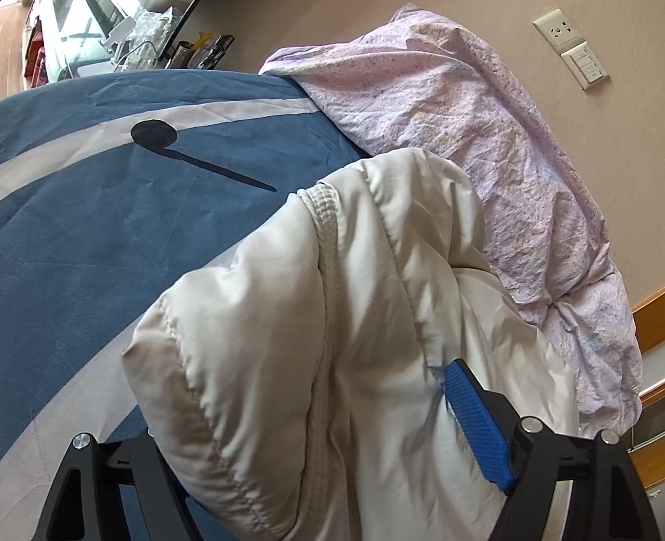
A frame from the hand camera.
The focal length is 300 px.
Depth comparison of the crumpled lilac duvet at (485, 130) and the cream puffer jacket at (348, 339): the farther is the crumpled lilac duvet.
distance from the cream puffer jacket at (348, 339) to the crumpled lilac duvet at (485, 130) is roughly 41.5 cm
The distance from the spot at pixel (373, 414) to the spot at pixel (392, 330) is 3.0 cm.
Between the spot at pixel (482, 98) and the spot at pixel (562, 113), the distance is 22.1 cm.
The segment joining the spot at pixel (457, 465) and the spot at pixel (382, 422) has a length of 3.7 cm.
The spot at pixel (373, 414) has a depth from the camera of 9.3 cm.
The distance between the lens and the spot at pixel (457, 465) is 8.9 cm.
The estimated depth of the spot at pixel (392, 330) from the camera is 10.1 cm.
